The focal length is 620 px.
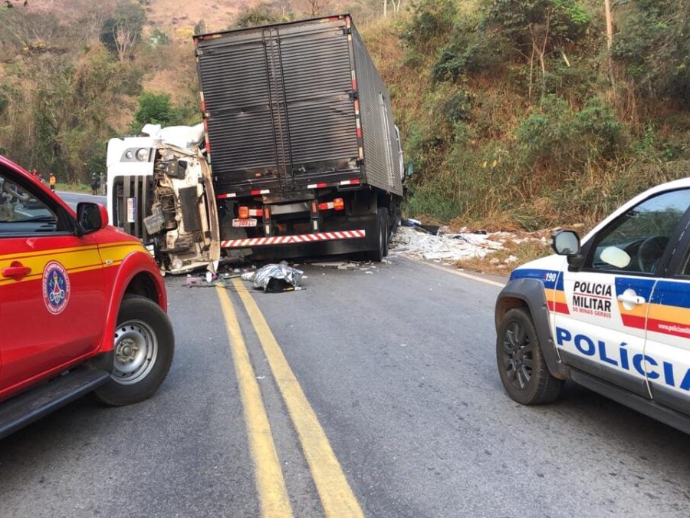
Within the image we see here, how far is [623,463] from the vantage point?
356 centimetres

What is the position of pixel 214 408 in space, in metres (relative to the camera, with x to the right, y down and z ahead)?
(-0.94, 1.07, 4.41)

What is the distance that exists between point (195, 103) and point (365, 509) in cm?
4482

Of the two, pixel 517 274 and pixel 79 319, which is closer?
pixel 79 319

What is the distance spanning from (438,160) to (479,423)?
18382mm

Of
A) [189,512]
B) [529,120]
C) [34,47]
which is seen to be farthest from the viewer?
[34,47]

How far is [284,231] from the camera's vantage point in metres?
11.6

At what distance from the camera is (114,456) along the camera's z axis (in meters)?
3.64

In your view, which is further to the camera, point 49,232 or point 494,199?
point 494,199

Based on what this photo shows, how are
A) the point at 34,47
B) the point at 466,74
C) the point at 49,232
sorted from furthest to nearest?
the point at 34,47 → the point at 466,74 → the point at 49,232

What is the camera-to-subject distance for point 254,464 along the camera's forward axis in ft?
11.5

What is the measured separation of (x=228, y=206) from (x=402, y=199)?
901 cm

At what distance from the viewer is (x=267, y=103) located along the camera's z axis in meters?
10.8

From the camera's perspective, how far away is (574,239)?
156 inches

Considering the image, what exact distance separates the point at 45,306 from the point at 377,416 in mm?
2237

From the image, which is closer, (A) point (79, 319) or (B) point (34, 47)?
(A) point (79, 319)

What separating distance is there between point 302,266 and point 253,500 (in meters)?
9.08

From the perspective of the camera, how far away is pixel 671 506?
10.1ft

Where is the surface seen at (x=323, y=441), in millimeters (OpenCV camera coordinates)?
(-131, 1117, 3812)

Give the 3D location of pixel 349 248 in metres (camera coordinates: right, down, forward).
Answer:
(0.07, -0.20, 11.70)

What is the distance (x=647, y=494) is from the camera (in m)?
3.21

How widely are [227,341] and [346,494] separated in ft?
11.3

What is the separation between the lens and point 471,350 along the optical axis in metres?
5.96
